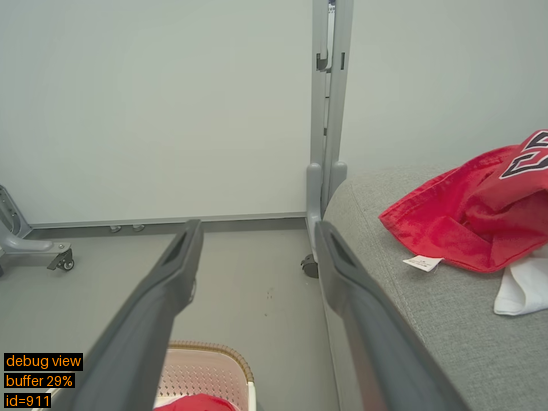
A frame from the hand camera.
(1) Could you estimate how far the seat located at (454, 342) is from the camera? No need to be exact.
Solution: 241 mm.
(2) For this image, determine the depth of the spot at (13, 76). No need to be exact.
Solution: 617 mm.
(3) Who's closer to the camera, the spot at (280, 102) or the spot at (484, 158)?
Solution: The spot at (484, 158).
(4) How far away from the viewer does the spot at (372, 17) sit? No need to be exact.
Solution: 597 mm.
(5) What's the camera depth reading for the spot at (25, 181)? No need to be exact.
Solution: 775 mm.
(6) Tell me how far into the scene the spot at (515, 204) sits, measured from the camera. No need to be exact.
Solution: 255 mm.
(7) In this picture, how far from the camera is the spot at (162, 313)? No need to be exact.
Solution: 72 mm.
